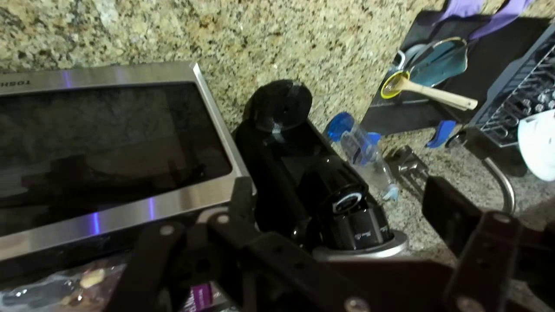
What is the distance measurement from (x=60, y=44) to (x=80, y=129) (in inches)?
5.78

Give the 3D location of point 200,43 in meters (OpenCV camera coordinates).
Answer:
(-0.124, -0.177, 0.498)

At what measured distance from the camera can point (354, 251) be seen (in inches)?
17.85

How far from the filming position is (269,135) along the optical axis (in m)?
0.667

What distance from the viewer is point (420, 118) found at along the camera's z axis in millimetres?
1031

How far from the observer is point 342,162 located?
0.548 m

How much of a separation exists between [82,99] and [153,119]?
0.090 meters

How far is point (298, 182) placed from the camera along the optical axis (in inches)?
22.59

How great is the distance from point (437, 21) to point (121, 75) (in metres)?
0.633

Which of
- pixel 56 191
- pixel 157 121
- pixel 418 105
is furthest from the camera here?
pixel 418 105

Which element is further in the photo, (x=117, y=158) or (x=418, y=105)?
(x=418, y=105)

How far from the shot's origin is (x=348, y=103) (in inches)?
30.47

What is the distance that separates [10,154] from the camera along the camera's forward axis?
321 mm

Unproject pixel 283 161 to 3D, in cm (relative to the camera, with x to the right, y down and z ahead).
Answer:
(0.8, 0.9, 61.5)

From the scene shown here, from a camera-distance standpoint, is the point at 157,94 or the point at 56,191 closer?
the point at 56,191

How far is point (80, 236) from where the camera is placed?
268 millimetres

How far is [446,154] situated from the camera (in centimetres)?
131.7

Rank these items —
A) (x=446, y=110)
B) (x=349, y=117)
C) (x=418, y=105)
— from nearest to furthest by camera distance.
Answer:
1. (x=349, y=117)
2. (x=418, y=105)
3. (x=446, y=110)

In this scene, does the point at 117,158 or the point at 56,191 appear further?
the point at 117,158

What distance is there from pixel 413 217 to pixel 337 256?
0.718 m

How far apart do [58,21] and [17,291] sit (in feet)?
1.061

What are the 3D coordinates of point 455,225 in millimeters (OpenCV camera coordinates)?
(72, 28, 131)

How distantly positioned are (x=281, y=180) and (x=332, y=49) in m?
0.277
